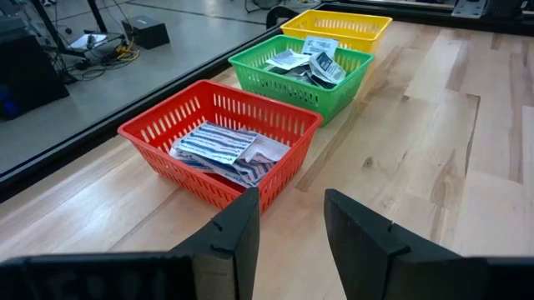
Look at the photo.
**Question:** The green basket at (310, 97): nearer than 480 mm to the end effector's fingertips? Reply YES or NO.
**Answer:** YES

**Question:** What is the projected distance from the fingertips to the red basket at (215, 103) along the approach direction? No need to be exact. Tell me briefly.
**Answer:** The red basket at (215, 103) is 211 mm ahead.

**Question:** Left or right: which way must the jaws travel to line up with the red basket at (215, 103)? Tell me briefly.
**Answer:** For the red basket at (215, 103), it's left.

